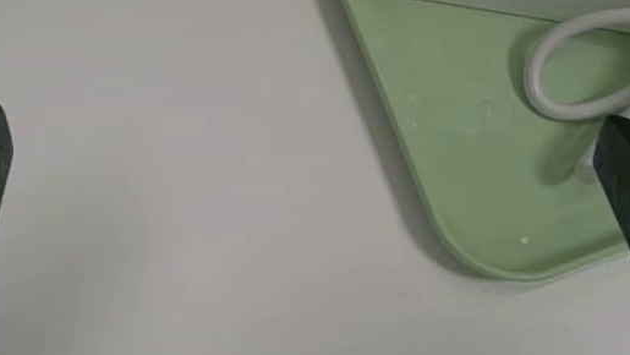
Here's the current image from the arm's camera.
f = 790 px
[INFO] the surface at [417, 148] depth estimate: 31.0 cm.
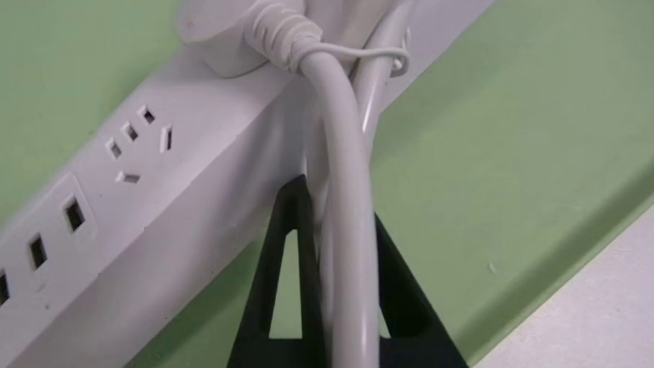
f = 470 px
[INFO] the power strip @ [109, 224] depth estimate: 14.2 cm.
